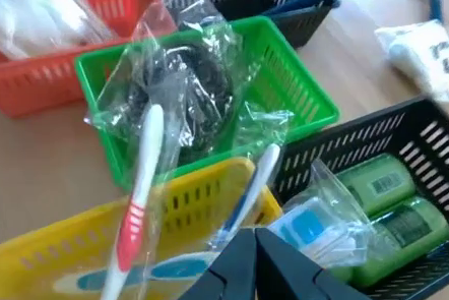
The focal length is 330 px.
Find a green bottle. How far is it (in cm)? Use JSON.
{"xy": [413, 225], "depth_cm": 22.5}
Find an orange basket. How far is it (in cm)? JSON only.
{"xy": [29, 85], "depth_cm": 23.6}
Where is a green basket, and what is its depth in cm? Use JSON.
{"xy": [284, 87], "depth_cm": 26.1}
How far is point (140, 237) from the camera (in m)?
0.17
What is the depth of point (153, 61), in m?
0.23
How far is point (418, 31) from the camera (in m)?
0.35
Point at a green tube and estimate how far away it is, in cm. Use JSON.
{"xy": [379, 183], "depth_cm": 23.9}
